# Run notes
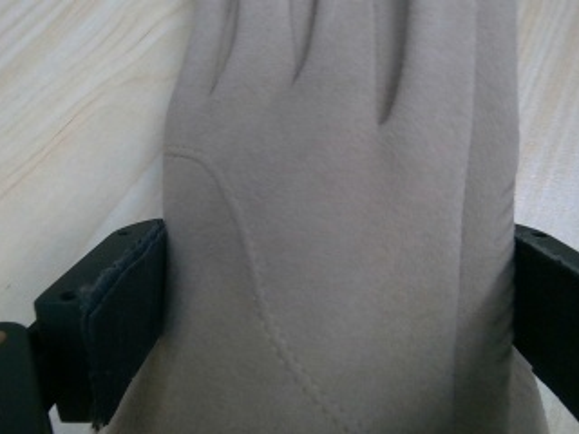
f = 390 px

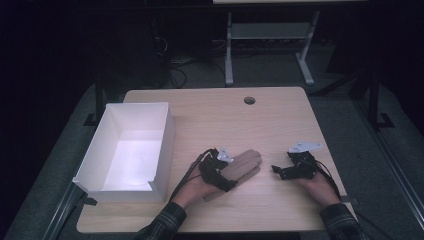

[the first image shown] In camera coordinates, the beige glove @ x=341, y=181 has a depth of 9 cm.
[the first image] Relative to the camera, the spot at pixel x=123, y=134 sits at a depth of 12 cm.
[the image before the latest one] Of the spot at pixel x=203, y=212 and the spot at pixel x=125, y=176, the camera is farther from the spot at pixel x=125, y=176.
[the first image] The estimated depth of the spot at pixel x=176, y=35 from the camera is 14 cm.
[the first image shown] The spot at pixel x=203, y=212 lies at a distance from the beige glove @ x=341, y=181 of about 3 cm.
